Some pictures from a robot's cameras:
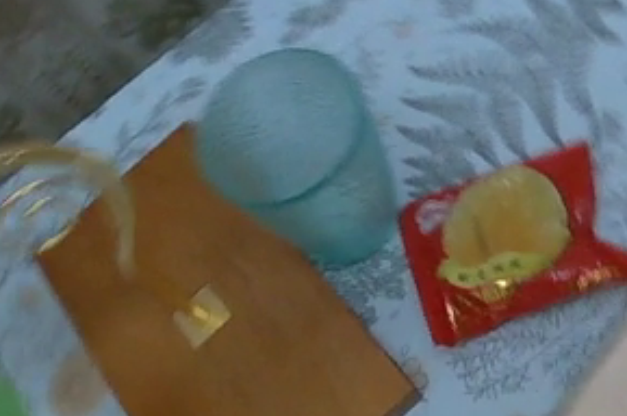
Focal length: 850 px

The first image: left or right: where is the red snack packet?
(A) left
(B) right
(B) right
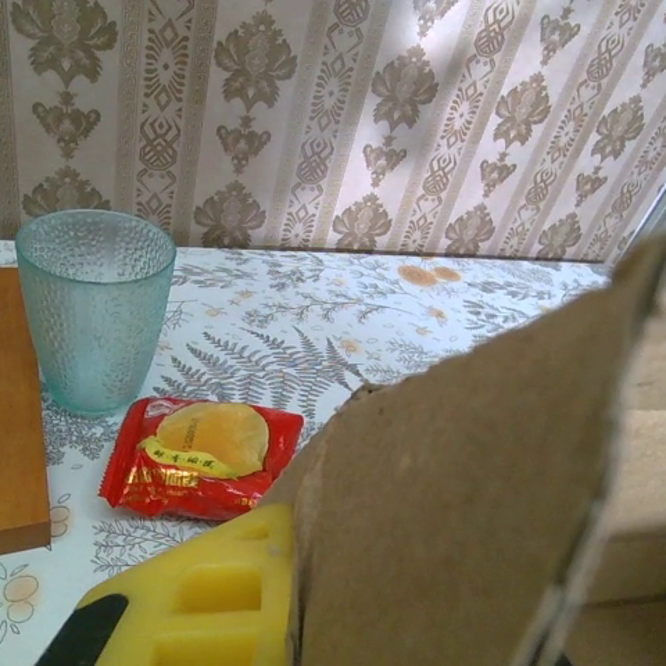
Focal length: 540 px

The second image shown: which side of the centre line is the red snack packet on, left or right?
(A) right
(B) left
(B) left
